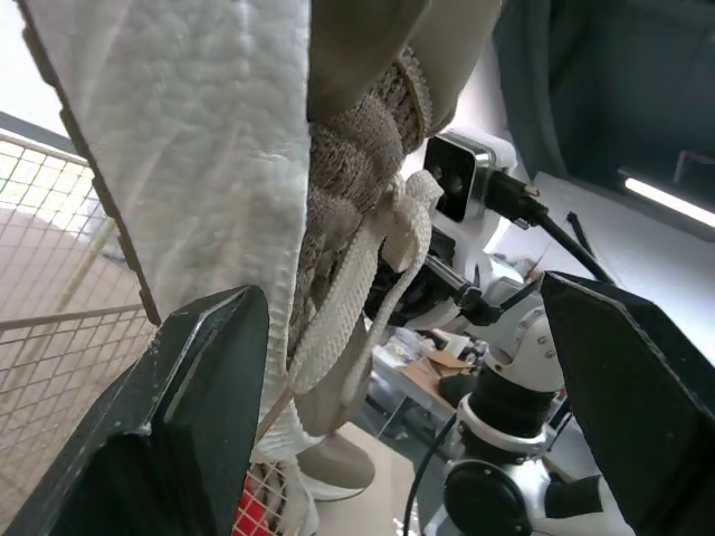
Q1. Can you tell if the surface at 349,162 is closer to the camera than the surface at 620,302?
[A] Yes
[B] No
A1. [B] No

Q2. Can you see whether the surface at 346,259 or the surface at 186,191 is farther from the camera?
[A] the surface at 346,259
[B] the surface at 186,191
A2. [A] the surface at 346,259

Q3. Can you tell how far the surface at 121,213 is from the camera?
[A] 4.7 cm
[B] 20.4 cm
[C] 9.8 cm
A3. [C] 9.8 cm

Q4. Seen from the camera, which is farther off, the surface at 331,336 or the surface at 515,373?
[A] the surface at 515,373
[B] the surface at 331,336
A4. [A] the surface at 515,373

